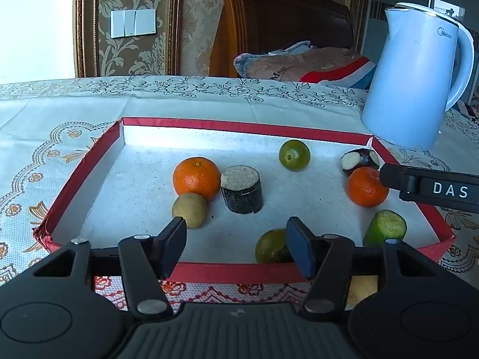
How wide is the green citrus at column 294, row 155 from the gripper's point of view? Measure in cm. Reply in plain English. From the image, the width of the green citrus at column 294, row 155 is estimated at 3.5 centimeters.
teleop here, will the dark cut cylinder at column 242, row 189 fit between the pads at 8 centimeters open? yes
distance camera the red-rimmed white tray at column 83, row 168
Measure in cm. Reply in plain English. Along the camera's viewing axis, the red-rimmed white tray at column 83, row 168 is 23.0 centimeters out.
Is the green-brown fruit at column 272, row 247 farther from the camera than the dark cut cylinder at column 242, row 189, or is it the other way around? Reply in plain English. Between the green-brown fruit at column 272, row 247 and the dark cut cylinder at column 242, row 189, the greater distance from the camera belongs to the dark cut cylinder.
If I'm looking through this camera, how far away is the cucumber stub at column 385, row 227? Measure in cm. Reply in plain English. The depth of the cucumber stub at column 385, row 227 is 20.1 centimeters.
